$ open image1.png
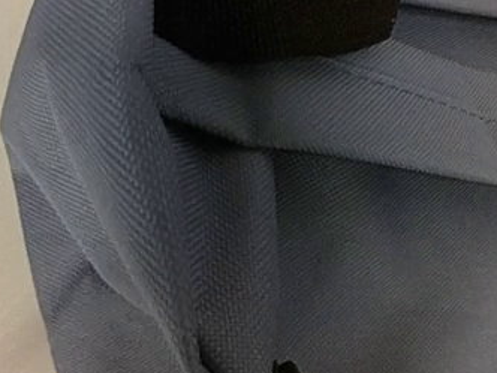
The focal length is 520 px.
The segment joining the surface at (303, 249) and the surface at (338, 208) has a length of 2.0 cm.
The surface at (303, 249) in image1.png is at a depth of 17.2 cm.
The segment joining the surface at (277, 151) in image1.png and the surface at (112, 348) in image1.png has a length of 8.5 cm.
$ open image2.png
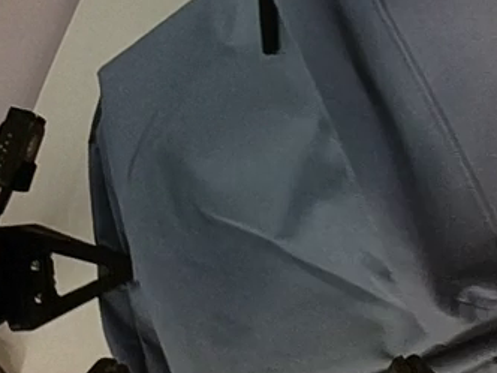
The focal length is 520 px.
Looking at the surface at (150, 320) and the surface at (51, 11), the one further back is the surface at (51, 11).
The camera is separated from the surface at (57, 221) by 55.4 cm.
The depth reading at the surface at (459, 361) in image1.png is 17.0 cm.
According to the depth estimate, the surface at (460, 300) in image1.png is 17.7 cm from the camera.
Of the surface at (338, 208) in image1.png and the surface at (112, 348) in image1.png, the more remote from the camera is the surface at (338, 208) in image1.png.
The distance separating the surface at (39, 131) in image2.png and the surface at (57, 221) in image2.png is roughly 25.3 cm.
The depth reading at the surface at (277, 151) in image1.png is 17.9 cm.
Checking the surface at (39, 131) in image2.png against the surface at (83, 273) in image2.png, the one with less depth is the surface at (39, 131) in image2.png.
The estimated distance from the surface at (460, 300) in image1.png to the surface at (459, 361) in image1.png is 2.3 cm.
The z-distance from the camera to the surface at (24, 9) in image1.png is 22.3 cm.
